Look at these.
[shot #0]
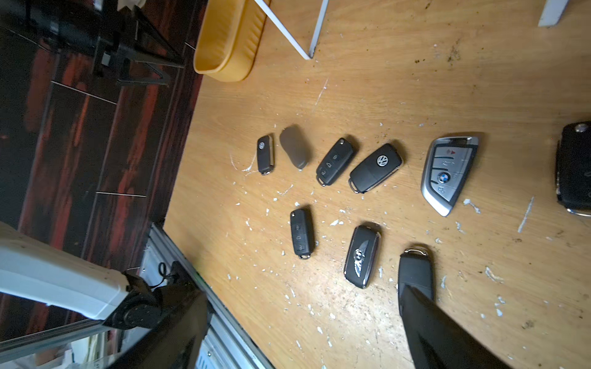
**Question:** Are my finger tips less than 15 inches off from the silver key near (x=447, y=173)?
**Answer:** Yes.

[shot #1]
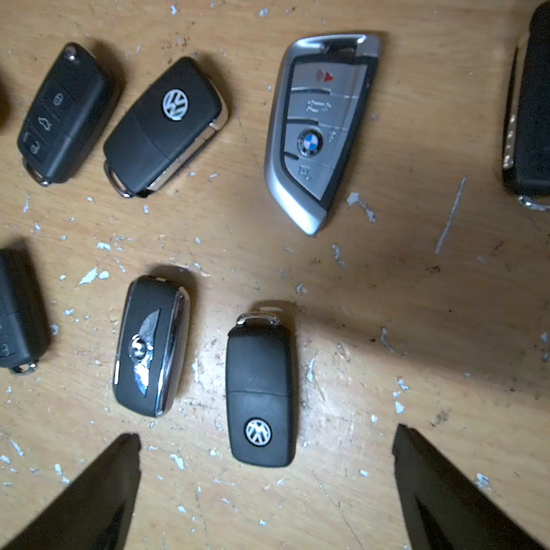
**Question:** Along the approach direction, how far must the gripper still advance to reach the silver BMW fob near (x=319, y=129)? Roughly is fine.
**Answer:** 3 inches.

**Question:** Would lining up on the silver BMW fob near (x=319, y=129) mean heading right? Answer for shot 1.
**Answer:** Yes.

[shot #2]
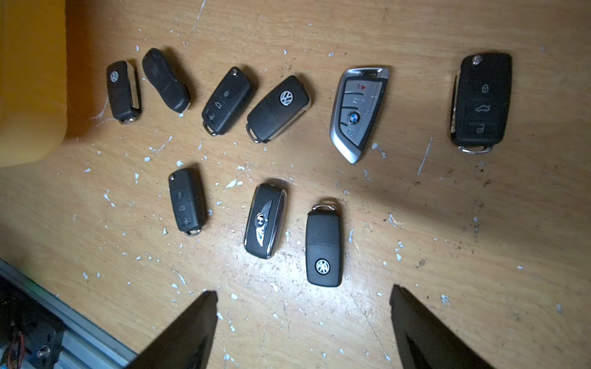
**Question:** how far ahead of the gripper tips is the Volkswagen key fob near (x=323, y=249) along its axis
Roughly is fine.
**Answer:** 3 inches.

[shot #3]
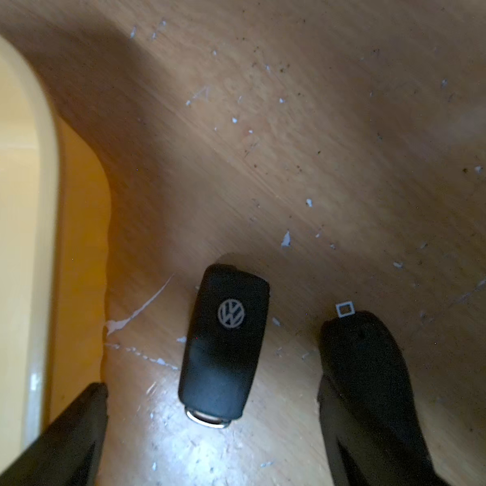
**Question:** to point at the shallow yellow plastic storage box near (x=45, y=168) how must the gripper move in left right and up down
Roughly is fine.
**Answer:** 2 inches left, 3 inches up.

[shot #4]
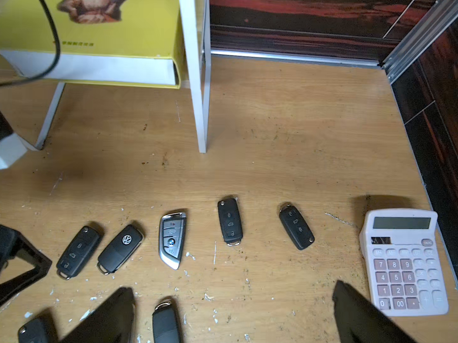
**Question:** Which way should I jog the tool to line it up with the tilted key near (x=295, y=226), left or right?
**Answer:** Right.

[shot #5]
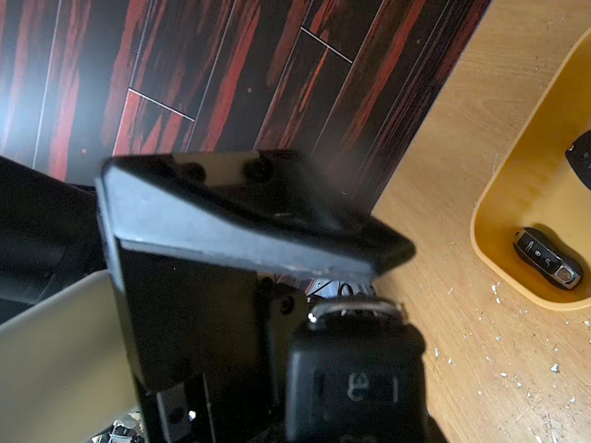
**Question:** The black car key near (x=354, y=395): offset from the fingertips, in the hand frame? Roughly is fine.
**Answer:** 0 inches right, 1 inch up, 0 inches back.

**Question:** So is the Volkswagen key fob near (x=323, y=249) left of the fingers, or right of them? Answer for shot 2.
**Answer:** Right.

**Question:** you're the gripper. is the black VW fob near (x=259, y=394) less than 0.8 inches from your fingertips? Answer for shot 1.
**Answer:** No.

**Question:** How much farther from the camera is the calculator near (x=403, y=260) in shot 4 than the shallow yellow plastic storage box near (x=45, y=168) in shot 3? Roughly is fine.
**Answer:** 10 inches.

